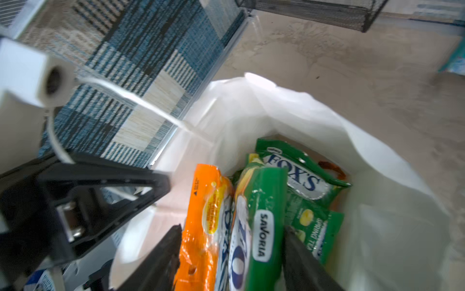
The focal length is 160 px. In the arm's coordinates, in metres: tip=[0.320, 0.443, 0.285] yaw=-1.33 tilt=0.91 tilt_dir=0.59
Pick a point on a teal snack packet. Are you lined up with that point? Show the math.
Teal snack packet: at (310, 182)
Spot straight below the gripper: (285, 220)
Error right in the picture ≈ 0.051 m
Error up in the picture ≈ 0.046 m
Picture right, in the arm's axes = (cos(yaw), sin(yaw)) = (cos(-1.33), sin(-1.33)) = (0.238, -0.971)
Picture up, in the arm's axes = (-sin(yaw), cos(yaw)) = (0.971, 0.238)
Move = error right × picture right + error up × picture up = 0.051 × (0.238, -0.971) + 0.046 × (0.971, 0.238) = (0.057, -0.039) m
New position = tip + move = (0.320, 0.443) + (0.057, -0.039) = (0.377, 0.404) m
Distance to move = √(0.057² + (-0.039)²) = 0.069 m
Lined up (within 0.02 m)? 0.069 ≥ 0.02, so no
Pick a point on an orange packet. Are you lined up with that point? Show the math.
Orange packet: at (204, 253)
Spot straight below the gripper: (285, 220)
Error right in the picture ≈ -0.011 m
Error up in the picture ≈ -0.006 m
Picture right, in the arm's axes = (cos(yaw), sin(yaw)) = (cos(-1.33), sin(-1.33)) = (0.238, -0.971)
Picture up, in the arm's axes = (-sin(yaw), cos(yaw)) = (0.971, 0.238)
Move = error right × picture right + error up × picture up = -0.011 × (0.238, -0.971) + (-0.006) × (0.971, 0.238) = (-0.008, 0.009) m
New position = tip + move = (0.320, 0.443) + (-0.008, 0.009) = (0.312, 0.452) m
Distance to move = √((-0.008)² + 0.009²) = 0.012 m
Lined up (within 0.02 m)? 0.012 < 0.02, so yes
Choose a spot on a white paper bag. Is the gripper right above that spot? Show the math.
White paper bag: at (239, 119)
Spot straight below the gripper: (285, 220)
Error right in the picture ≈ -0.015 m
Error up in the picture ≈ 0.106 m
Picture right, in the arm's axes = (cos(yaw), sin(yaw)) = (cos(-1.33), sin(-1.33)) = (0.238, -0.971)
Picture up, in the arm's axes = (-sin(yaw), cos(yaw)) = (0.971, 0.238)
Move = error right × picture right + error up × picture up = -0.015 × (0.238, -0.971) + 0.106 × (0.971, 0.238) = (0.099, 0.040) m
New position = tip + move = (0.320, 0.443) + (0.099, 0.040) = (0.419, 0.483) m
Distance to move = √(0.099² + 0.040²) = 0.107 m
Lined up (within 0.02 m)? 0.107 ≥ 0.02, so no
